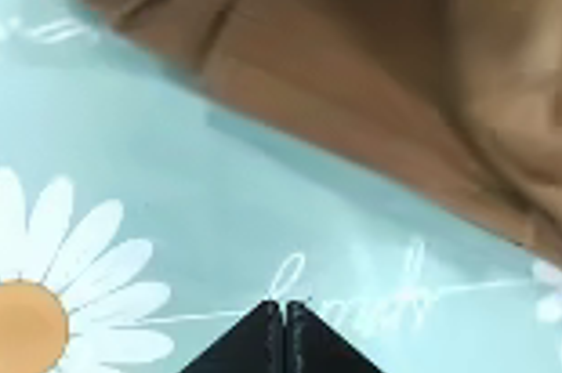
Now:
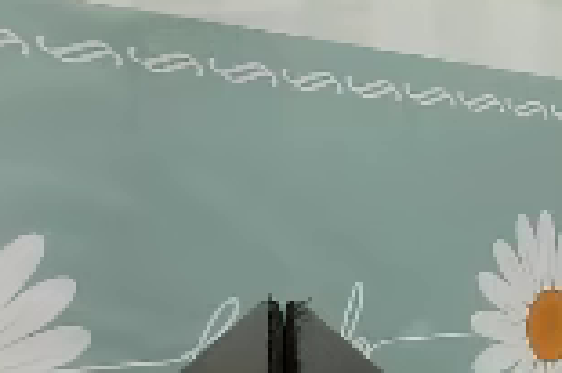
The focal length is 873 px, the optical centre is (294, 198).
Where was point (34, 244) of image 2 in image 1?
[114, 211]
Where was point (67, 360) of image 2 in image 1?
[150, 311]
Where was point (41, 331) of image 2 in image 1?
[125, 287]
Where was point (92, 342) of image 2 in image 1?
[172, 295]
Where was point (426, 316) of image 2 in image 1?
[486, 266]
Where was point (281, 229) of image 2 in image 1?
[340, 189]
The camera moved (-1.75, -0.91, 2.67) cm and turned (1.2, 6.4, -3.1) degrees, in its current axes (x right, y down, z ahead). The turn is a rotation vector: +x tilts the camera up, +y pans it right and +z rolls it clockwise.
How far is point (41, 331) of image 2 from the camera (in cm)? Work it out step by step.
In image 1: (125, 287)
Lens distortion: small
Corrected for the turn = (125, 287) rotated by (-1.2, -6.4, 3.1) degrees = (15, 296)
Disparity in y = 296 − 331 = -35 px
Pixels from centre = 296 − 198 = 98 px
Depth = (focal length × move down − pixels from centre × move ahead) ÷ disparity = (873 × (-0.91) − 98 × 2.67) ÷ (-35) = (-794.43 − 261.66) ÷ (-35) = -1056.09 ÷ (-35) = 30.2 cm
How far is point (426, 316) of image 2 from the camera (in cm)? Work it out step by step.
In image 1: (486, 266)
Lens distortion: small
Corrected for the turn = (486, 266) rotated by (-1.2, -6.4, 3.1) degrees = (382, 291)
Disparity in x = 382 − 426 = -44 px
Pixels from centre = 382 − 294 = 88 px
Depth = (focal length × move right − pixels from centre × move ahead) ÷ disparity = (873 × (-1.75) − 88 × 2.67) ÷ (-44) = (-1527.75 − 234.96) ÷ (-44) = -1762.71 ÷ (-44) = 40.1 cm
